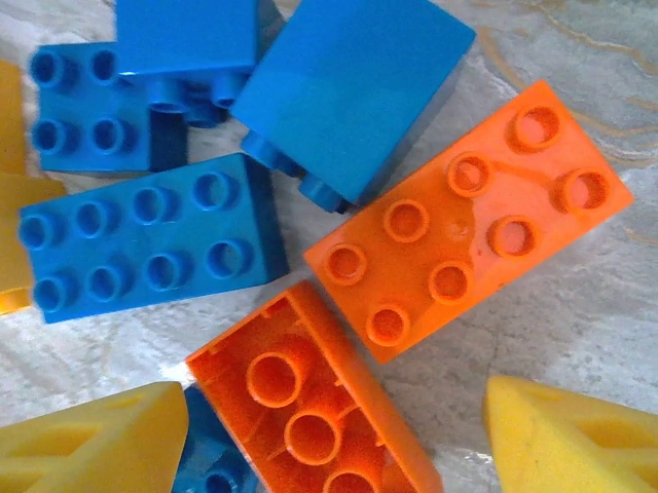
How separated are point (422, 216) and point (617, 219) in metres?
0.05

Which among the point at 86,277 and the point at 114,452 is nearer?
the point at 114,452

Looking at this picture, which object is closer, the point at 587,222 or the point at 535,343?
the point at 587,222

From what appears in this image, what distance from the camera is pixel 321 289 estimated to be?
11.1cm

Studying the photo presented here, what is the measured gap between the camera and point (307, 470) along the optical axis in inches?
4.18

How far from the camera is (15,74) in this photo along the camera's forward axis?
122 mm

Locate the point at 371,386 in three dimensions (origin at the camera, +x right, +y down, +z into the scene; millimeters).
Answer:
(10, 36, 102)

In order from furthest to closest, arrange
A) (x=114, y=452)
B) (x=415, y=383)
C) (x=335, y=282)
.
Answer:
(x=415, y=383) → (x=335, y=282) → (x=114, y=452)

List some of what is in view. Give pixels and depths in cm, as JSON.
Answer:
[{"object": "upturned orange brick", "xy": [307, 411], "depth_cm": 9.3}]

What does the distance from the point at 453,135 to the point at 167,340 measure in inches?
3.97

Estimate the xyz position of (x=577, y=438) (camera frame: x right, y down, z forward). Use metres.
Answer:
(0.039, 0.030, 0.063)

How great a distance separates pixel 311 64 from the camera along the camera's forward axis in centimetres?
7.7

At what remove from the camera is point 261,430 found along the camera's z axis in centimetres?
10.3

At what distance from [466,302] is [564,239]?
24 mm

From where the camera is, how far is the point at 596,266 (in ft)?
0.33

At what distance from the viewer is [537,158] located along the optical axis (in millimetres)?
82

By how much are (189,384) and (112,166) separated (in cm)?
6.6

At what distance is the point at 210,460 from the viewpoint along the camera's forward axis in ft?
0.33
